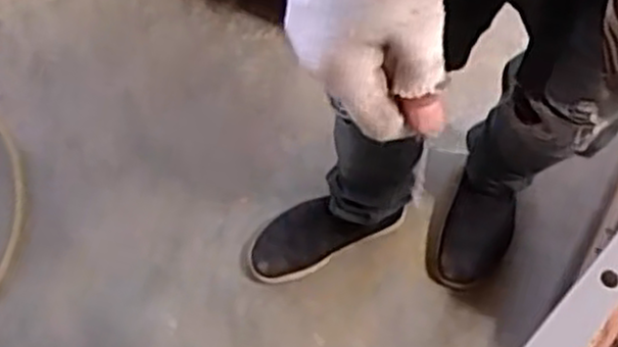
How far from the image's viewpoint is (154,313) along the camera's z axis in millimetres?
1118

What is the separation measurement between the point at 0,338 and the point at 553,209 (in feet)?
2.674

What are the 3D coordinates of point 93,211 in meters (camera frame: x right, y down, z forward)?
(-0.333, 0.059, 1.175)

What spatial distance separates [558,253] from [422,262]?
0.633 ft

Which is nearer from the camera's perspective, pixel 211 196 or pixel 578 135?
pixel 578 135

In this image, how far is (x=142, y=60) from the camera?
1281mm

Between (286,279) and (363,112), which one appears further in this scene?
(286,279)

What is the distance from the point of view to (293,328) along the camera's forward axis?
1110 millimetres

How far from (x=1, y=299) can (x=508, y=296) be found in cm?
72.9

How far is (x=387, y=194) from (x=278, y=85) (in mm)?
349

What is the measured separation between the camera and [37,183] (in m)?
1.181

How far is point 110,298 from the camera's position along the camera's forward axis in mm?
1127

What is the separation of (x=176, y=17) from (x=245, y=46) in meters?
0.134

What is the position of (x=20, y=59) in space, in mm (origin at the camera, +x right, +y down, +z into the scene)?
(-484, -191, 1262)

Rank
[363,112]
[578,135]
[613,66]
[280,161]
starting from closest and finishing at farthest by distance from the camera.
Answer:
[363,112] → [613,66] → [578,135] → [280,161]

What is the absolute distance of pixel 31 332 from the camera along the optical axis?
1100mm

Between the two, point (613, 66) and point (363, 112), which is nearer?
point (363, 112)

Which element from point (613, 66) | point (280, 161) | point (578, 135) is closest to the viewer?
point (613, 66)

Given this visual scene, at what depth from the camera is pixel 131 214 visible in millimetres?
1177

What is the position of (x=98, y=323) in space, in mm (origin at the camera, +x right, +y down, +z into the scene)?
(-306, 217, 1115)

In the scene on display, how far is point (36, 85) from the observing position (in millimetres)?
1246

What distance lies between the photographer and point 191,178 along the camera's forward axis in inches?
47.53

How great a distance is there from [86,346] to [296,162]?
41.5 cm
